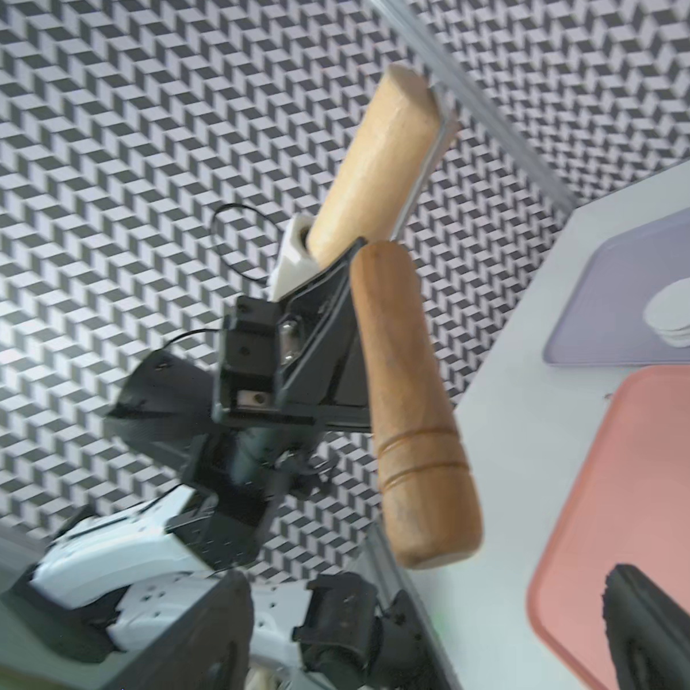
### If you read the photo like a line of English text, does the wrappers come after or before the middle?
after

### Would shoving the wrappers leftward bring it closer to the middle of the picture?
yes

